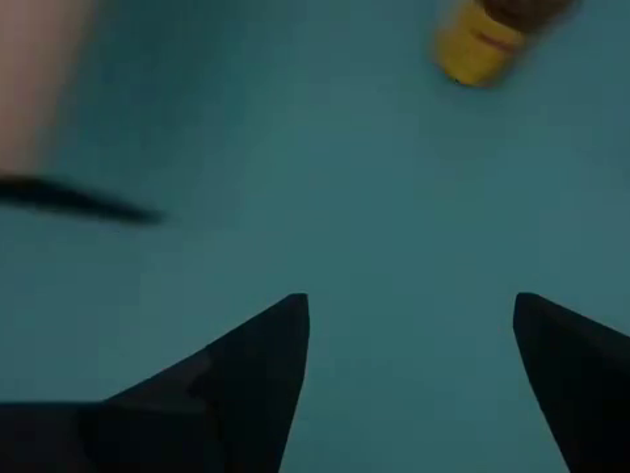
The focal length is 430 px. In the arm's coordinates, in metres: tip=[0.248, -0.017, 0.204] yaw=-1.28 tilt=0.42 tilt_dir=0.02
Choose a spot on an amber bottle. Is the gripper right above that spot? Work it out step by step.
Amber bottle: pixel (483, 41)
Going straight down, the gripper lands at: (355, 280)
Offset right in the image ≈ 0.078 m
Offset up in the image ≈ 0.157 m
Image right, in the arm's axes = (cos(yaw), sin(yaw)) = (cos(-1.28), sin(-1.28)) = (0.287, -0.958)
Image up, in the arm's axes = (-sin(yaw), cos(yaw)) = (0.958, 0.287)
Move = offset right × image right + offset up × image up = 0.078 × (0.287, -0.958) + 0.157 × (0.958, 0.287) = (0.173, -0.030) m
Goal = tip + move = (0.248, -0.017) + (0.173, -0.030) = (0.421, -0.047) m
Distance to move = √(0.173² + (-0.030)²) = 0.176 m
Lined up (within 0.02 m)? 0.176 ≥ 0.02, so no
